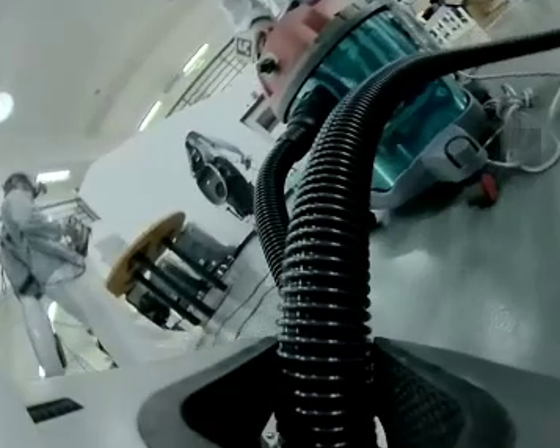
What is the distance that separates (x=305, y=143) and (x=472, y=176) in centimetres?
25.1

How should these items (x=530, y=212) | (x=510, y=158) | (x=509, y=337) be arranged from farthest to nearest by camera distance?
(x=510, y=158)
(x=530, y=212)
(x=509, y=337)

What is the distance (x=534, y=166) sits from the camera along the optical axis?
0.696 feet

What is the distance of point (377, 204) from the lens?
436mm

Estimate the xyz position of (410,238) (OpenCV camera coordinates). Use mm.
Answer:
(235, 28, 389)

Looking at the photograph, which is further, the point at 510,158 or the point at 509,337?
the point at 510,158

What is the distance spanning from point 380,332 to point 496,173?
0.318m

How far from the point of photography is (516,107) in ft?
0.837

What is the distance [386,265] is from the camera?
404mm

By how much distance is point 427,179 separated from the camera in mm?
338

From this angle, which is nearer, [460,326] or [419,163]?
[460,326]

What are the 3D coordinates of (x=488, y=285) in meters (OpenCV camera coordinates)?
(0.229, 0.071, 0.198)

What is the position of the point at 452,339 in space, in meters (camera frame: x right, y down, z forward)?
(0.182, 0.128, 0.200)

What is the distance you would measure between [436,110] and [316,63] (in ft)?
0.699

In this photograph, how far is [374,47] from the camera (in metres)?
0.296

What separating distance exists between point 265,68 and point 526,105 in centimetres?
46.5

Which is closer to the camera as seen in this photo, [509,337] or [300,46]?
[509,337]

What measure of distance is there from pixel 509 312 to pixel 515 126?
0.319 metres

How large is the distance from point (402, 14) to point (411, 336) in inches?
19.70

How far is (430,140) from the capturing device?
1.107 ft

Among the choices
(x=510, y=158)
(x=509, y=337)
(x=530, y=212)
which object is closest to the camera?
(x=509, y=337)

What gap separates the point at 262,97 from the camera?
1.543 m

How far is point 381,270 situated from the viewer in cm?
41.0
